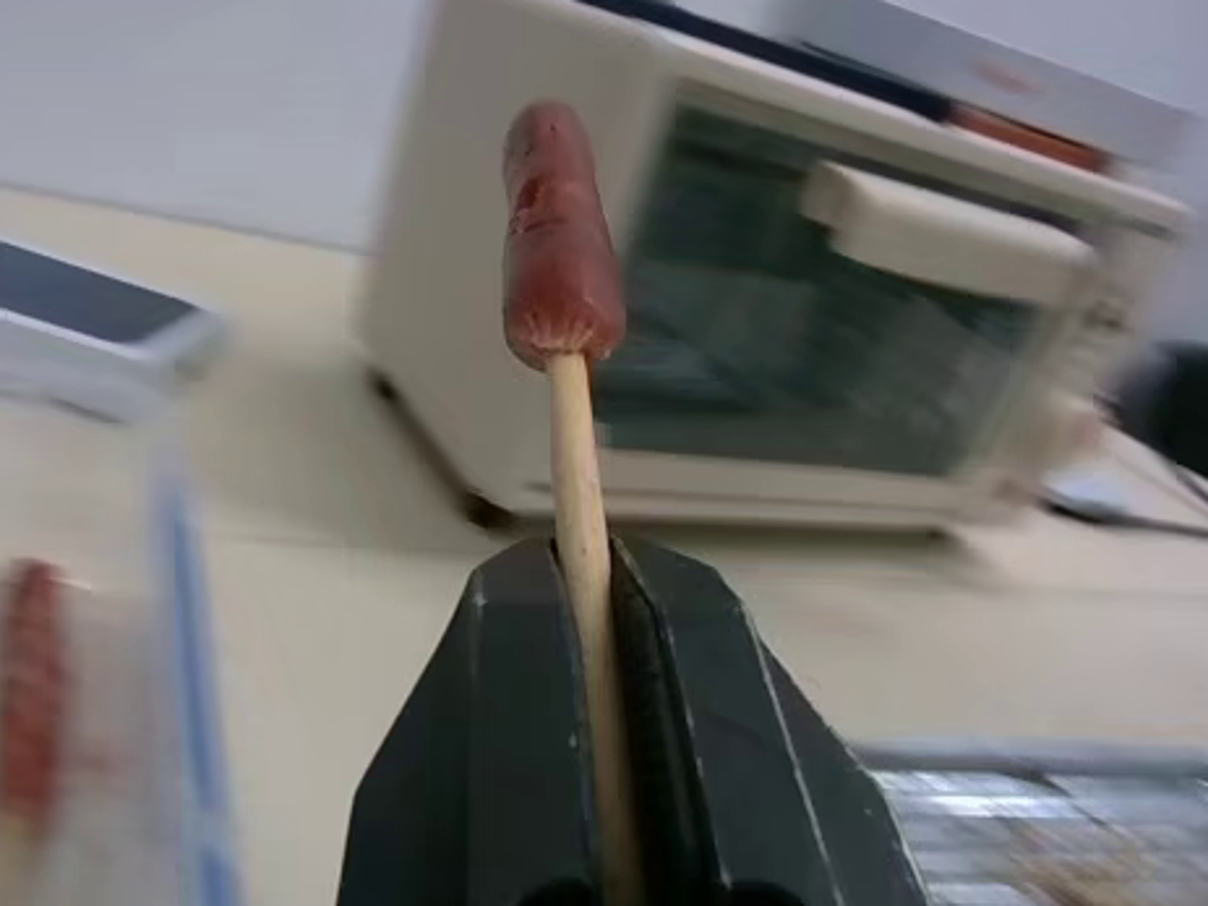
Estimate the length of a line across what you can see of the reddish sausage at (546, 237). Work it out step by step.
Physical span ~ 1.3 cm
Endpoints: (507, 237), (609, 237)
Apparent span = 609 - 507 = 102 px
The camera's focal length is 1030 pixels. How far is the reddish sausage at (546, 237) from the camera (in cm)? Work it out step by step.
Distance = focal length * physical span / apparent span = 1030 * 1.3 / 102 = 13.1 cm
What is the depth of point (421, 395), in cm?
42.2
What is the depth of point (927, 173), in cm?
36.3
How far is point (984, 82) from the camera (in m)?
0.432
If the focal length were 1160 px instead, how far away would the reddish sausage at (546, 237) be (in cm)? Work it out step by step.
Distance = focal length * physical span / apparent span = 1160 * 1.3 / 102 = 14.8 cm
